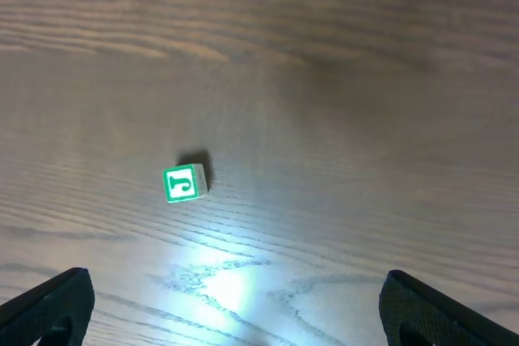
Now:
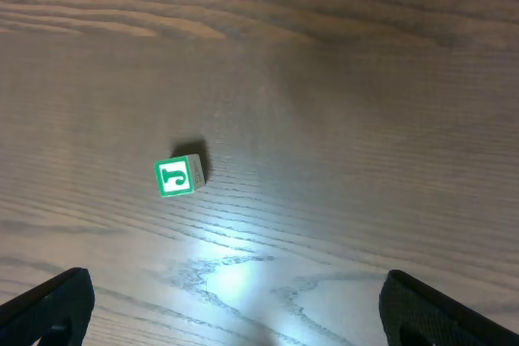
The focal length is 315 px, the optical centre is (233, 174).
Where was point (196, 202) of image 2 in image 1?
[199, 209]
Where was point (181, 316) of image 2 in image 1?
[181, 320]
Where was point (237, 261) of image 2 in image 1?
[236, 265]
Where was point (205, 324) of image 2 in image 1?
[204, 327]
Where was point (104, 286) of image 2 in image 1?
[107, 291]
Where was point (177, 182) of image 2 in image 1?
[183, 188]
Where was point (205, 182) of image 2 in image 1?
[208, 190]
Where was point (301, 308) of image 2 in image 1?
[296, 311]
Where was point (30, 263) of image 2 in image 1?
[34, 268]
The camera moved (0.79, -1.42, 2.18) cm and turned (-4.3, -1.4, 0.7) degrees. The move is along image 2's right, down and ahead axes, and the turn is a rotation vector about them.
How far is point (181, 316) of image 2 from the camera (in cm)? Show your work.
In image 1: (181, 320)
Lens distortion: small
With the camera's turn undone = (181, 320) rotated by (4.3, 1.4, -0.7) degrees = (192, 292)
Parallax in y = 292 - 316 = -24 px
Pixels from centre = 292 - 174 = 118 px
Depth = (focal length * move down - pixels from centre * move ahead) / parallax = (315 * (-1.42) - 118 * 2.18) / (-24) = (-447.3 - 257.24) / (-24) = -704.54 / (-24) = 29.4 cm
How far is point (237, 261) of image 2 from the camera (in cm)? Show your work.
In image 1: (236, 265)
Lens distortion: small
With the camera's turn undone = (236, 265) rotated by (4.3, 1.4, -0.7) degrees = (245, 240)
Parallax in y = 240 - 261 = -21 px
Pixels from centre = 240 - 174 = 66 px
Depth = (focal length * move down - pixels from centre * move ahead) / parallax = (315 * (-1.42) - 66 * 2.18) / (-21) = (-447.3 - 143.88) / (-21) = -591.18 / (-21) = 28.2 cm
